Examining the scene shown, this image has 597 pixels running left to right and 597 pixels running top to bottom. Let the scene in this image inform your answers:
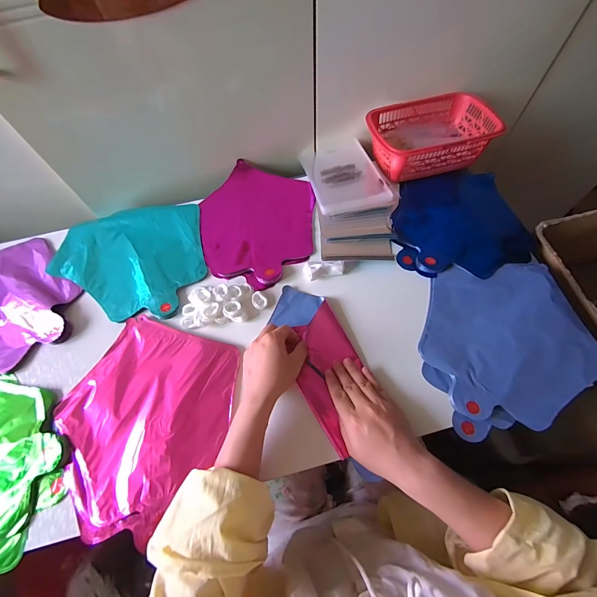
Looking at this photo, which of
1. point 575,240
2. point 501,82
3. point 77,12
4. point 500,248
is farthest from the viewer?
point 575,240

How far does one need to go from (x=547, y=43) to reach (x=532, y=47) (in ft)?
0.072

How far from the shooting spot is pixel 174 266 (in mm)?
506

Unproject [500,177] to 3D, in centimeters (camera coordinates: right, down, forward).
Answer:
(80.8, -48.6, 121.5)

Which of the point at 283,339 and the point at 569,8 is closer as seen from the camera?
the point at 283,339

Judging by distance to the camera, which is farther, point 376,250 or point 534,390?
point 376,250

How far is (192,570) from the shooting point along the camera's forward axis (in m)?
0.265

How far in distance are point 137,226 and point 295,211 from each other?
0.951 ft

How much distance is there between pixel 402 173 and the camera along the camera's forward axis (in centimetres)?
55.1

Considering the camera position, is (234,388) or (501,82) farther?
(501,82)

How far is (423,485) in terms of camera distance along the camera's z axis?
319 millimetres

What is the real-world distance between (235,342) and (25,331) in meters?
0.325

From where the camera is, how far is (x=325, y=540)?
41.3 cm

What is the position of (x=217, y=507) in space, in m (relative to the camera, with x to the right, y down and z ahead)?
(-0.076, 0.197, 0.286)

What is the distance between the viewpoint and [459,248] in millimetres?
497

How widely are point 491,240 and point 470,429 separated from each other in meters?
0.311

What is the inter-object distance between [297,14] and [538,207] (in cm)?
118.6

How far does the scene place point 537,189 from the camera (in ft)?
3.854

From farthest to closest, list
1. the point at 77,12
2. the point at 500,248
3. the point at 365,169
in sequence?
the point at 365,169
the point at 500,248
the point at 77,12

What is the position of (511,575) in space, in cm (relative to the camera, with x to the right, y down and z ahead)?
(19.8, 25.8, 28.2)

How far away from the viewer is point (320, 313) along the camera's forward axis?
0.447m

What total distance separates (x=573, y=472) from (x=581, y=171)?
97.3cm

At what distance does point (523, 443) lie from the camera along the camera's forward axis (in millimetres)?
714
